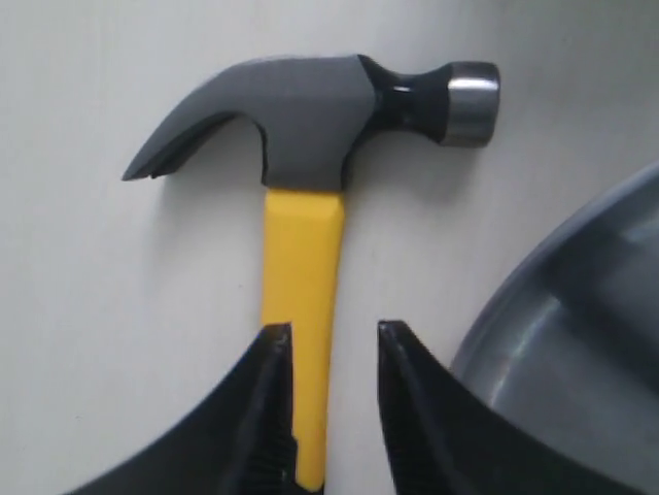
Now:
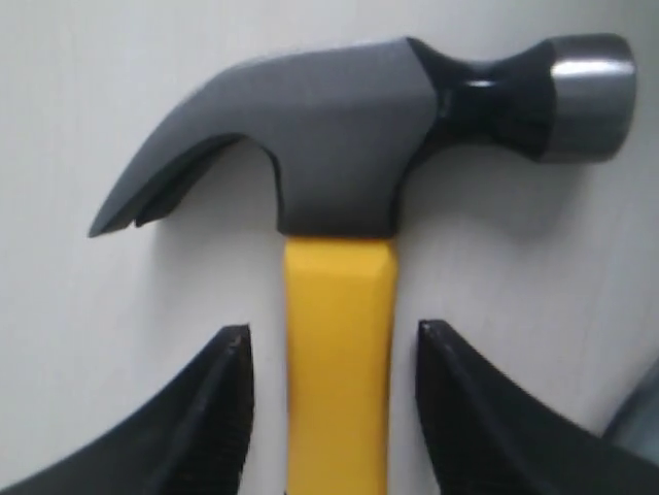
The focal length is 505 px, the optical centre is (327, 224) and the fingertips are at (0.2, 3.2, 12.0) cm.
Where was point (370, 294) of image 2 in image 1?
[324, 232]
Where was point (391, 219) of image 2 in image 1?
[342, 179]
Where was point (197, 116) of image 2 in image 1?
[211, 96]
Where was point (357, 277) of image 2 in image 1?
[316, 220]
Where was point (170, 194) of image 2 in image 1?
[179, 155]
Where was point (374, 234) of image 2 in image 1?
[330, 189]
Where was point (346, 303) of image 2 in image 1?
[305, 236]
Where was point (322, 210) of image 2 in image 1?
[294, 170]
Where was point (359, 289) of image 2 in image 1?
[317, 228]
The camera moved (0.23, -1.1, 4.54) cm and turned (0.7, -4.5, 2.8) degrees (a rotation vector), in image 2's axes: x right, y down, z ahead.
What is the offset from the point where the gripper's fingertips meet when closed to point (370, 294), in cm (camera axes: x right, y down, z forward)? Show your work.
In image 1: (324, 232)
Lens distortion: small
With the camera's turn undone = (324, 232) rotated by (-0.7, 4.5, -2.8) degrees = (364, 237)
Disparity in y = 237 - 294 = -57 px
Pixels from centre = 237 - 224 = 13 px
Depth = (focal length * move down - pixels from centre * move ahead) / disparity = (505 * (-1.1) - 13 * 4.54) / (-57) = (-555.5 - 59.02) / (-57) = -614.52 / (-57) = 10.8 cm
Right of the camera = (x - centre x) * depth / focal length = (370 - 327) * 10.8 / 505 = 0.9 cm
Down from the camera = (y - centre y) * depth / focal length = (294 - 224) * 10.8 / 505 = 1.5 cm
Offset = (right, down, depth) - fingertips = (0.9, 1.5, 10.8) - (0.2, 3.2, 12.0) = (0.7, -1.7, -1.2) cm
Between the fingers? no
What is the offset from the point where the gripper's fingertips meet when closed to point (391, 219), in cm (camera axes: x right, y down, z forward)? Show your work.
In image 1: (342, 179)
Lens distortion: small
With the camera's turn undone = (342, 179) rotated by (-0.7, 4.5, -2.8) degrees = (380, 183)
Disparity in y = 183 - 219 = -36 px
Pixels from centre = 183 - 224 = -41 px
Depth = (focal length * move down - pixels from centre * move ahead) / disparity = (505 * (-1.1) - (-41) * 4.54) / (-36) = (-555.5 - (-186.14)) / (-36) = -369.36 / (-36) = 10.3 cm
Right of the camera = (x - centre x) * depth / focal length = (391 - 327) * 10.3 / 505 = 1.3 cm
Down from the camera = (y - centre y) * depth / focal length = (219 - 224) * 10.3 / 505 = -0.1 cm
Offset = (right, down, depth) - fingertips = (1.3, -0.1, 10.3) - (0.2, 3.2, 12.0) = (1.1, -3.3, -1.7) cm
Between the fingers? no
